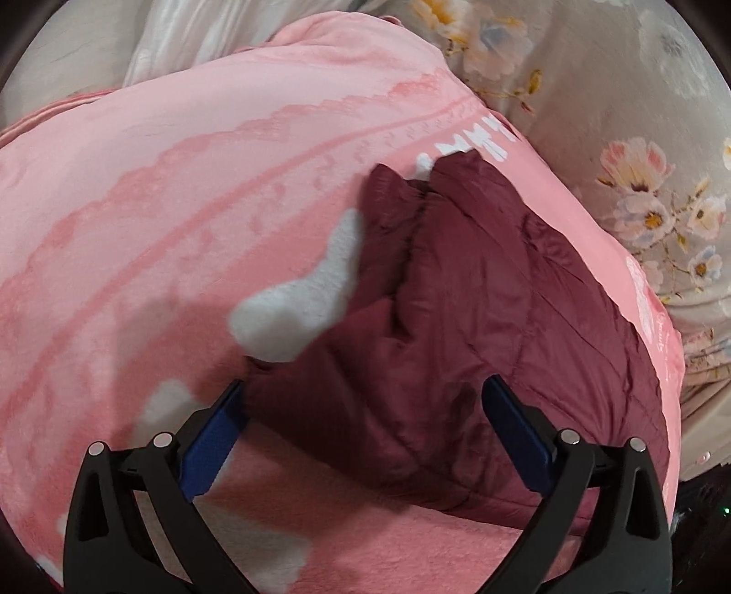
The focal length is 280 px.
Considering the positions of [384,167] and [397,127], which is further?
[397,127]

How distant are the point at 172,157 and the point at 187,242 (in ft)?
0.286

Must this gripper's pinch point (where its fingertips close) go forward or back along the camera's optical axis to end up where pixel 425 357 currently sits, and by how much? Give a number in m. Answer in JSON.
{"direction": "back", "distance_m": 0.026}

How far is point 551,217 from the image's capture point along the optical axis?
1.287 ft

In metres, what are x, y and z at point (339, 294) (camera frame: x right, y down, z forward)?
(-0.014, -0.001, 0.151)

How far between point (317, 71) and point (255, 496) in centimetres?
46.8

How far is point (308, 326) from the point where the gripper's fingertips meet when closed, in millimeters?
34

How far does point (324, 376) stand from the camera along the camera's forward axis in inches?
3.62

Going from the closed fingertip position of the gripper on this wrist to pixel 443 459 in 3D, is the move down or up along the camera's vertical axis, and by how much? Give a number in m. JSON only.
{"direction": "down", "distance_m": 0.026}

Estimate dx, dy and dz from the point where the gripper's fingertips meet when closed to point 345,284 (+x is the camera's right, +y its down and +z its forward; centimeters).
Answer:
(-1.1, -4.2, 2.6)

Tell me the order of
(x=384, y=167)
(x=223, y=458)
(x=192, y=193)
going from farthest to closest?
1. (x=384, y=167)
2. (x=192, y=193)
3. (x=223, y=458)

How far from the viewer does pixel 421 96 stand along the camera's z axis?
380 mm

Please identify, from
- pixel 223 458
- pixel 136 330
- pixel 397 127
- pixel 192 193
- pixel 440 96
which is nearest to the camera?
pixel 223 458

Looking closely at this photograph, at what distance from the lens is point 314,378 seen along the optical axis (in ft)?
0.303

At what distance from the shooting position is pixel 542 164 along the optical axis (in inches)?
20.59

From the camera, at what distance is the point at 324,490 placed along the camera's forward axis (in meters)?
0.098

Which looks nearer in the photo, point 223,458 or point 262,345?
point 223,458

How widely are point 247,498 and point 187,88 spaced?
370mm

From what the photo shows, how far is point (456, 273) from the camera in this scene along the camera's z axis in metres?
0.131

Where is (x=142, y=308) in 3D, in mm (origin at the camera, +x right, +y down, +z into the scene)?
(-107, 6, 104)

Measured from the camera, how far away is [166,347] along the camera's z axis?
0.101 m

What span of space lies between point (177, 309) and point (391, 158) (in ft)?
0.744

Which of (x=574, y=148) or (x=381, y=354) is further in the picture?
(x=574, y=148)

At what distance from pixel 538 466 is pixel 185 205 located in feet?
0.682

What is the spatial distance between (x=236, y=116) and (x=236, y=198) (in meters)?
0.121

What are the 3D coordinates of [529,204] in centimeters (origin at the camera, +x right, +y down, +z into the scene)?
(25.9, -14.5, 37.1)

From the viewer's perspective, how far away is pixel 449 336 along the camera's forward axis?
116 mm
